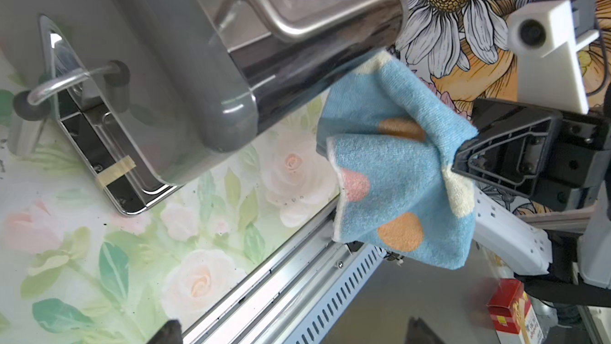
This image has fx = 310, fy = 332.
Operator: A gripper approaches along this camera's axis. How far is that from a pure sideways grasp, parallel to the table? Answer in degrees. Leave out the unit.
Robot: 51
